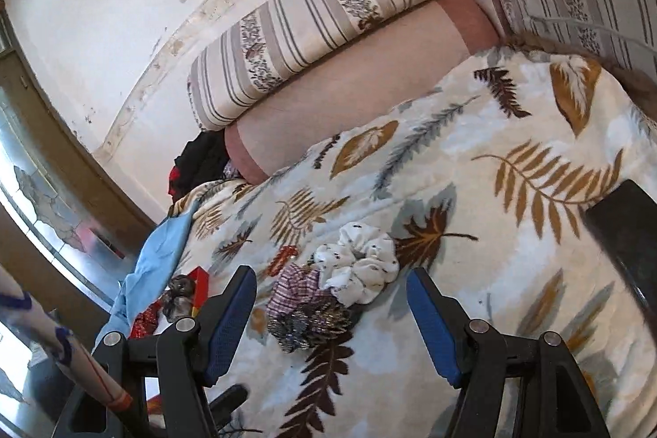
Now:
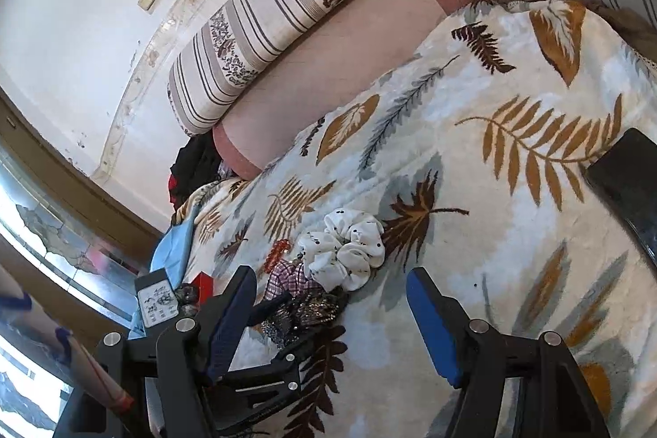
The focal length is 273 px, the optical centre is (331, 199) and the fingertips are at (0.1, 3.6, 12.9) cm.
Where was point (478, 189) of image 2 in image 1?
[487, 219]
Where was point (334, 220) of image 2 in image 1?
[351, 233]
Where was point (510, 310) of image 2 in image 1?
[510, 324]
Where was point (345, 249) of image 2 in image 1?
[362, 264]
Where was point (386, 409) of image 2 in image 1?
[388, 411]
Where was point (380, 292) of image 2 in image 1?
[390, 304]
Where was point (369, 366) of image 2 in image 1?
[374, 371]
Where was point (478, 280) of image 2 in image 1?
[482, 298]
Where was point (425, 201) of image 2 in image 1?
[437, 225]
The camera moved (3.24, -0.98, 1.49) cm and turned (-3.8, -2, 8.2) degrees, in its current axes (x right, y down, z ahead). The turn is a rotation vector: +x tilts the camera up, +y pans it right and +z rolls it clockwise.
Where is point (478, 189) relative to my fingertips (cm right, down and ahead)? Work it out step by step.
Match in image 1: (487, 219)
Lens distortion: too large to triangulate
Estimated depth ≈ 21.5 cm
Right of the camera ≈ 12.9 cm
Down from the camera ≈ -0.9 cm
Offset = (right, down, depth) − fingertips = (12.9, -0.9, 21.5) − (0.1, 3.6, 12.9) = (12.8, -4.5, 8.6) cm
If I closed now, would that point be between the fingertips? no
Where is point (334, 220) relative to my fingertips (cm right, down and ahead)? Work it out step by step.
Match in image 1: (351, 233)
Lens distortion: small
Without the rotation = (351, 233) rotated by (3.8, 2, -8.2) degrees = (364, 211)
Shift in x = 364 − 334 = 30 px
Pixels from centre = 364 − 331 = 33 px
Depth = (focal length × move right − pixels from centre × move ahead) / shift = (273 × 3.24 − 33 × 1.49) / 30 = (884.52 − 49.17) / 30 = 835.35 / 30 = 27.8 cm
Right of the camera = (x − centre x) × depth / focal length = (334 − 331) × 27.8 / 273 = 0.3 cm
Down from the camera = (y − centre y) × depth / focal length = (220 − 199) × 27.8 / 273 = 2.1 cm
Offset = (right, down, depth) − fingertips = (0.3, 2.1, 27.8) − (0.1, 3.6, 12.9) = (0.2, -1.5, 14.9) cm
If I closed now, would that point be between the fingertips? no
